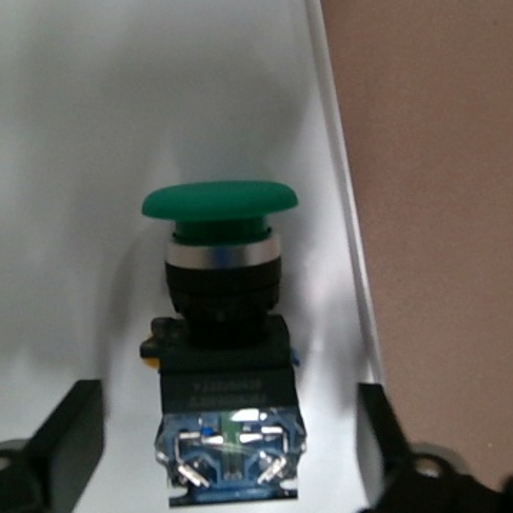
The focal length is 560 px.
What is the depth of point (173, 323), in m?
0.149
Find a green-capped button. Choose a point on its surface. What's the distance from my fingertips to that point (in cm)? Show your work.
Where the fingertips would meet: pixel (234, 406), depth ≈ 16.4 cm
Green-capped button: pixel (215, 213), depth ≈ 13.3 cm
Ahead = object depth - fingertip depth = 13.3 - 16.4 = -3.1 cm
Right of the fingertips ≈ -0.3 cm
Down from the fingertips ≈ -5.8 cm
Total distance = sqrt(ahead^2 + right^2 + down^2) = sqrt((-3.1)^2 + (-0.3)^2 + (-5.8)^2) = 6.6 cm
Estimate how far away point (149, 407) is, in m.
0.166
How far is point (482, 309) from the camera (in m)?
0.242
